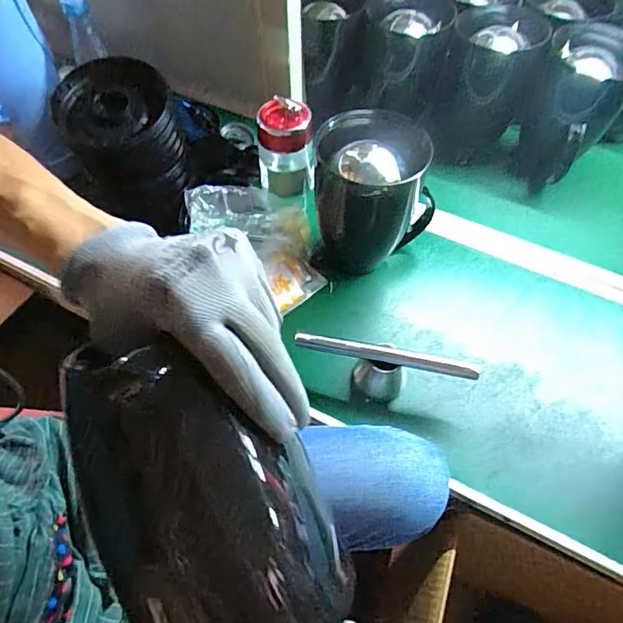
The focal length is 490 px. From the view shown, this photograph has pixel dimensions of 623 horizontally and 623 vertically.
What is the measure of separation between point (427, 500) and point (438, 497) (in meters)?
0.016

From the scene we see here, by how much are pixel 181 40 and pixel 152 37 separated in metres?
0.057

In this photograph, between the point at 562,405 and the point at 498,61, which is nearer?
the point at 562,405

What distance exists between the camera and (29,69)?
62.3 cm

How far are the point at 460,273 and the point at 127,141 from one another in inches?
18.88

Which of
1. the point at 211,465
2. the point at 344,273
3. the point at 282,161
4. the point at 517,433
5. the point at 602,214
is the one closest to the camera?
the point at 211,465

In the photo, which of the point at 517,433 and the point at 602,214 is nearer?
the point at 517,433

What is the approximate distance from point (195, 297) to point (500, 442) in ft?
1.494

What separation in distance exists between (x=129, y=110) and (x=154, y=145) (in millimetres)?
52

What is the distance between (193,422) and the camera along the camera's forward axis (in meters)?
0.245

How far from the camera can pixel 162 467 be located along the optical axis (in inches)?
9.90

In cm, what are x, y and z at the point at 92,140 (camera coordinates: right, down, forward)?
(-26.5, -20.8, 58.9)

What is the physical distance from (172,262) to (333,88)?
2.599 feet

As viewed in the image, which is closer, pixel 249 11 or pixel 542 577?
pixel 249 11

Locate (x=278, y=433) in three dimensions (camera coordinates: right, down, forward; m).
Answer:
(-0.017, 0.062, 0.247)

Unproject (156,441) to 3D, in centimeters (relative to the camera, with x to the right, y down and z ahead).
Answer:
(-7.9, 6.7, 24.8)

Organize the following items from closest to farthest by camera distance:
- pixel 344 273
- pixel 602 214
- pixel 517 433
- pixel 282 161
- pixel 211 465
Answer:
pixel 211 465, pixel 517 433, pixel 282 161, pixel 344 273, pixel 602 214

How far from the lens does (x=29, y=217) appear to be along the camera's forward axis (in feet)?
0.912

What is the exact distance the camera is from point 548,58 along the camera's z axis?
714 millimetres

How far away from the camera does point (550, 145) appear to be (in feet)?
2.565

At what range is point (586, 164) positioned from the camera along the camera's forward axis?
0.799 metres

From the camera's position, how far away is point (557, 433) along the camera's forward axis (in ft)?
1.832

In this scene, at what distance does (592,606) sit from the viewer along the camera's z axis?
0.693 metres
